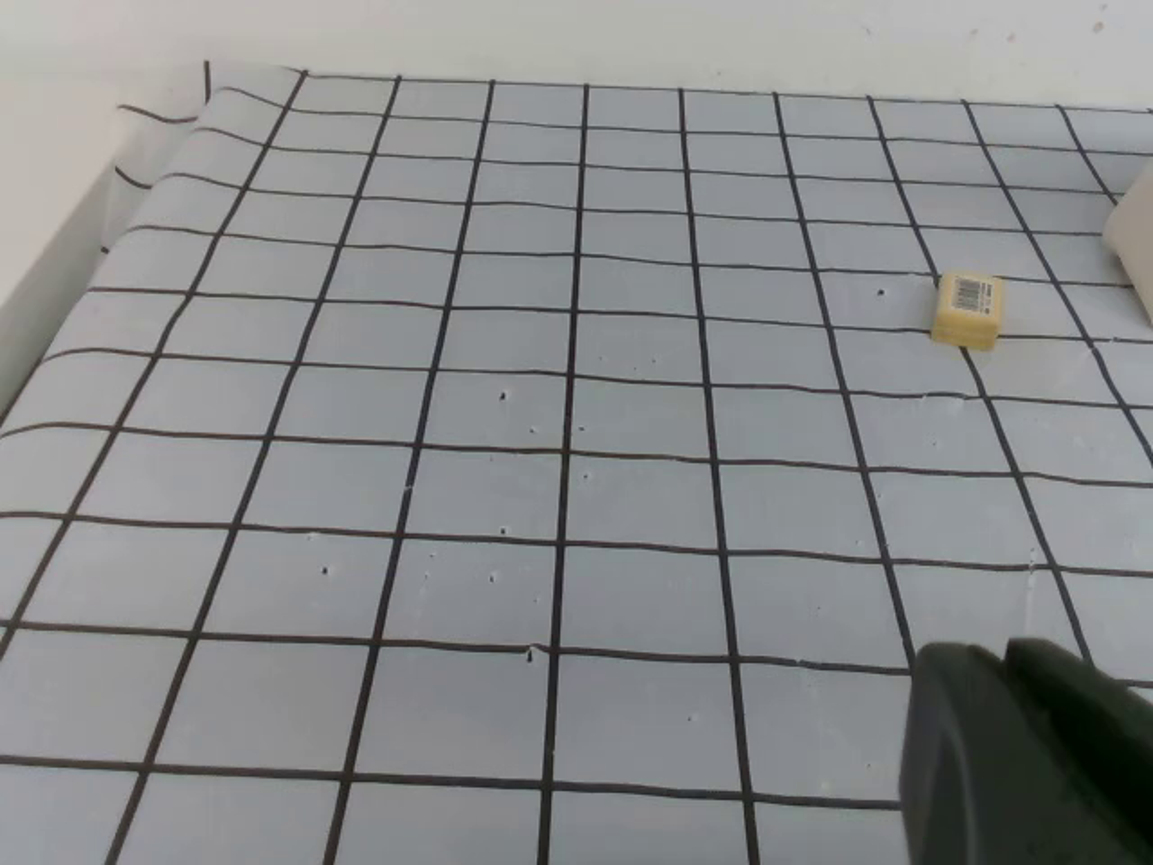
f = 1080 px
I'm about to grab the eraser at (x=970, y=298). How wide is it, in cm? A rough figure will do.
2 cm.
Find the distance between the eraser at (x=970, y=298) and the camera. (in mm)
395 mm.
